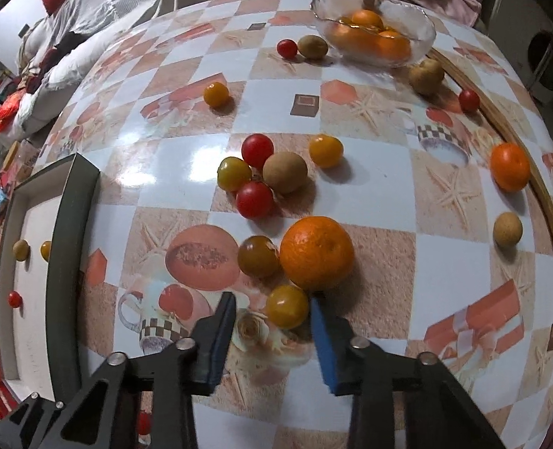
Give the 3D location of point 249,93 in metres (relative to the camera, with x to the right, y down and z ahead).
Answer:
(-0.023, -0.114, 0.182)

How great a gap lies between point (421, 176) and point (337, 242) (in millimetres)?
89

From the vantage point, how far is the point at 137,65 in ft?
0.808

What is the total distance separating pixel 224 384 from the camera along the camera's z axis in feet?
0.385

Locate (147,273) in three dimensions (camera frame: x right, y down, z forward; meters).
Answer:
(-0.090, 0.033, 0.146)

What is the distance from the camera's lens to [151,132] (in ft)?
0.616

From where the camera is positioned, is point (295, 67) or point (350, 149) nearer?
point (350, 149)

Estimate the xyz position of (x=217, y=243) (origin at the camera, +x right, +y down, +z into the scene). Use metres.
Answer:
(-0.037, 0.012, 0.145)

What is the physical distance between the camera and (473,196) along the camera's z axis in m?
0.129

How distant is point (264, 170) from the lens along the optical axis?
0.135 m

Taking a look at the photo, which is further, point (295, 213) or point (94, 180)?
point (94, 180)

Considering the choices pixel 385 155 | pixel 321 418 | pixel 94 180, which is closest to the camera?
pixel 321 418

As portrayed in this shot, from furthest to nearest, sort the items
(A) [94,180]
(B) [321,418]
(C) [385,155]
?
1. (A) [94,180]
2. (C) [385,155]
3. (B) [321,418]

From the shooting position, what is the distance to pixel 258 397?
0.369ft

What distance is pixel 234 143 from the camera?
167 mm

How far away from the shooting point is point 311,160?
0.153 m

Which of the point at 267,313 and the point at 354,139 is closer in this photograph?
the point at 267,313

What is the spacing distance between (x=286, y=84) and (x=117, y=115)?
0.644 feet

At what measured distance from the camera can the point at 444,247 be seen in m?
0.123

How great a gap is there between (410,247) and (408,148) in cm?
7.3

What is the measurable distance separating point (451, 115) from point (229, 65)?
0.714 feet

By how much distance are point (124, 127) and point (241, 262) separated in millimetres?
203

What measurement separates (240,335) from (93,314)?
13.2cm
